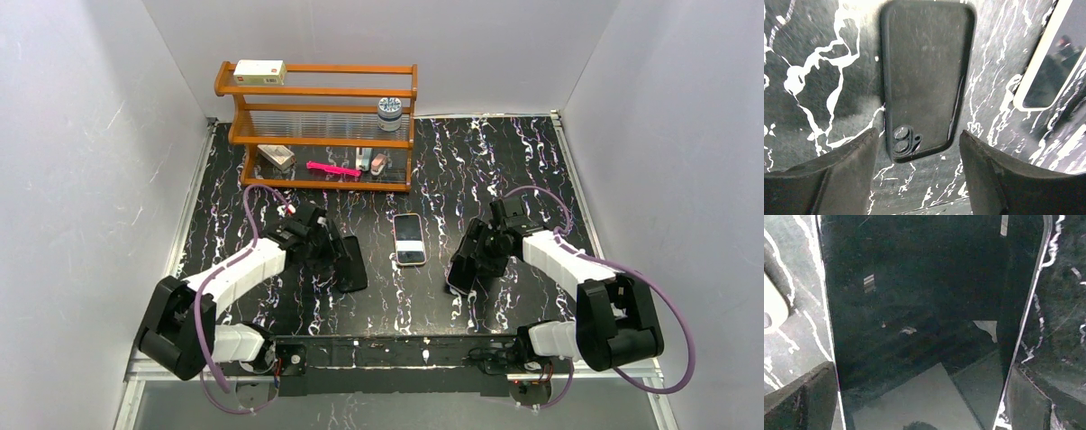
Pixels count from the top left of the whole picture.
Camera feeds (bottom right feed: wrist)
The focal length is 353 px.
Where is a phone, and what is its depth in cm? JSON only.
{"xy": [929, 308], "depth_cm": 12.4}
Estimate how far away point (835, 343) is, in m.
0.134
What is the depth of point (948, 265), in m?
0.113
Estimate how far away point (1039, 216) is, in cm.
10.5
